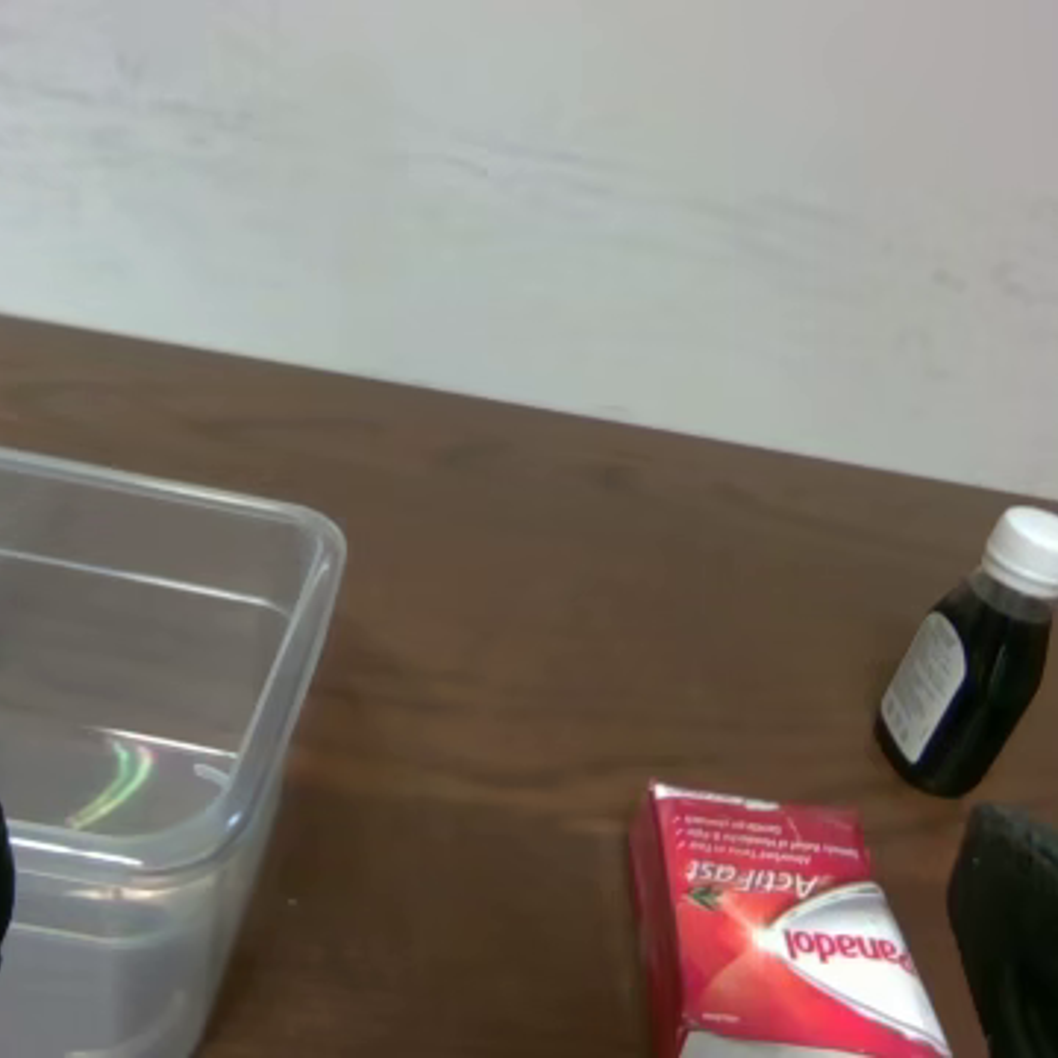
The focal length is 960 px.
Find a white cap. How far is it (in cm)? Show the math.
Position in the image: (1038, 545)
Opposite edges: (1017, 588), (1054, 515)
Size in the image = sqrt((1054 - 1017)^2 + (588 - 515)^2) = 82 px
Physical size ≈ 2.9 cm
Depth = focal length * physical size / size in the image = 960 * 2.9 / 82 = 34.0 cm
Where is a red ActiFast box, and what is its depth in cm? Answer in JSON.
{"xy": [777, 965], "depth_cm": 24.7}
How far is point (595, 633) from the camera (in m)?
0.420
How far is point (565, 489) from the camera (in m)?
0.529
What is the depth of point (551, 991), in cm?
26.9
